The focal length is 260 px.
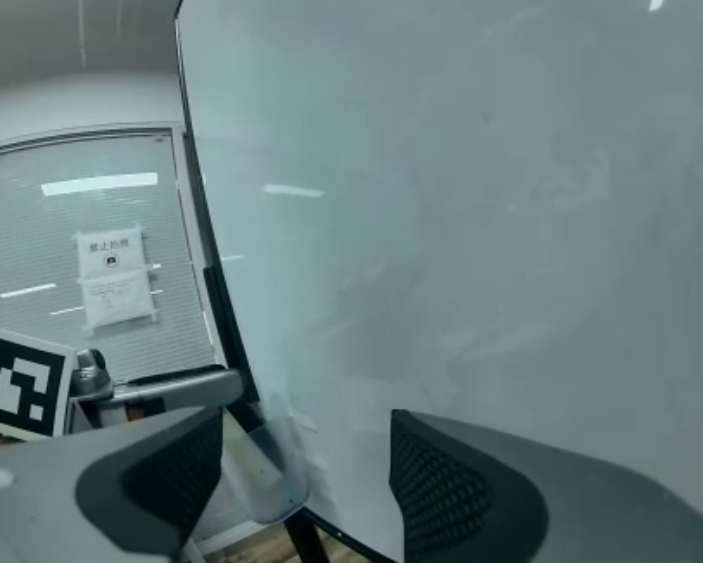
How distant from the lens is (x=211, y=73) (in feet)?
0.758

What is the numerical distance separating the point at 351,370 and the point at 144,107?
6.356 ft

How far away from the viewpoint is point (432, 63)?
9.3 cm

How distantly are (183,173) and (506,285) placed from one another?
1612 millimetres

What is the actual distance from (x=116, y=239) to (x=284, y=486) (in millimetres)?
1345

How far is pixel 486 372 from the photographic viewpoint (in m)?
0.103

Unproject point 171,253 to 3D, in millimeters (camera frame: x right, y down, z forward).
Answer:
(-887, -151, 1107)

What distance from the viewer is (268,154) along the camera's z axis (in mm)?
181

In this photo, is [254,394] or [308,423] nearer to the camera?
[308,423]

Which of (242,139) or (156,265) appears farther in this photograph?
(156,265)

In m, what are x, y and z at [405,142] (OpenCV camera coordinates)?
(0.025, -0.062, 0.110)

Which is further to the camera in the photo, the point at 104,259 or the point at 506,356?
the point at 104,259

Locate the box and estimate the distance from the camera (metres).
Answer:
(258, 477), 0.179 metres

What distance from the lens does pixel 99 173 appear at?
0.920m

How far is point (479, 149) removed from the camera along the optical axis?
9.1cm

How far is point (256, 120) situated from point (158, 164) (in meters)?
1.464

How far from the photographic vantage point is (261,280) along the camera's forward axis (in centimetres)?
21.8

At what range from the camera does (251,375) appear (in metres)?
0.269
